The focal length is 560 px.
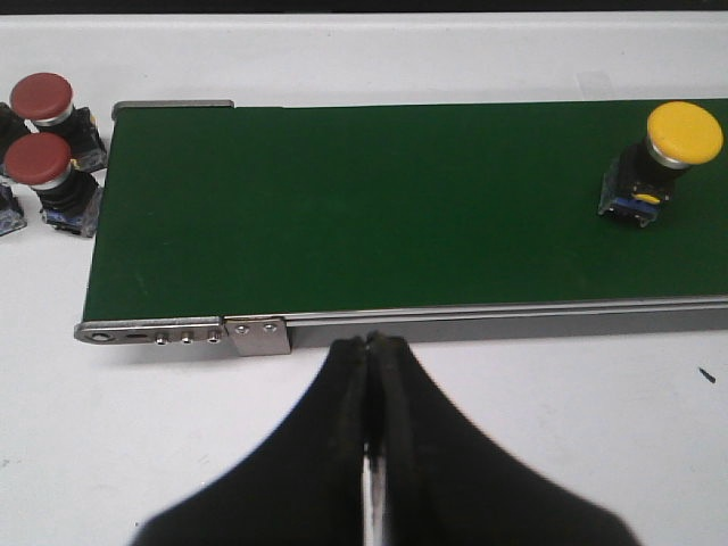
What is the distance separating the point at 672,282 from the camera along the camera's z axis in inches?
13.18

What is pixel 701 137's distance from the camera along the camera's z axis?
30.3 centimetres

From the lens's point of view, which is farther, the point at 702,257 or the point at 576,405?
the point at 576,405

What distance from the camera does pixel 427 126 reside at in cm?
37.8

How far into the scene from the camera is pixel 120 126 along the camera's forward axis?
363 mm

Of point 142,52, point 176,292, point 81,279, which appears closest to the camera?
point 176,292

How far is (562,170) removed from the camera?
368 mm

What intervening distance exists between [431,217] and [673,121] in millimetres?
142

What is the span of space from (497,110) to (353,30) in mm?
189

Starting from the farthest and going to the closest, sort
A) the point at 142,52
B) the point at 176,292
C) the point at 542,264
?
the point at 142,52 → the point at 542,264 → the point at 176,292

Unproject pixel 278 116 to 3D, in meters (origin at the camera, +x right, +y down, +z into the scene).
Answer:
(-0.058, -0.088, 0.375)

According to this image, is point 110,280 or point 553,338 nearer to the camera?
point 110,280

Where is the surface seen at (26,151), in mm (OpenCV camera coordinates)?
(-206, -58, 342)

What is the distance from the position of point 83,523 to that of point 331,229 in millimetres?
221

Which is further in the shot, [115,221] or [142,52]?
[142,52]

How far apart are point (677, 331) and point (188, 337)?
0.329 meters

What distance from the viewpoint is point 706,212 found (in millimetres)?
358

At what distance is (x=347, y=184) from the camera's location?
13.94 inches

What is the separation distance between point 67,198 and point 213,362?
14.3 cm

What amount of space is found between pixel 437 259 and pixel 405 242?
0.022 m

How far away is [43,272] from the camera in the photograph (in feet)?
1.270

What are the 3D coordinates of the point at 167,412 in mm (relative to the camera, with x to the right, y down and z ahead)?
(-124, 103, 352)

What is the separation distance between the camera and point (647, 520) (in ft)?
1.108
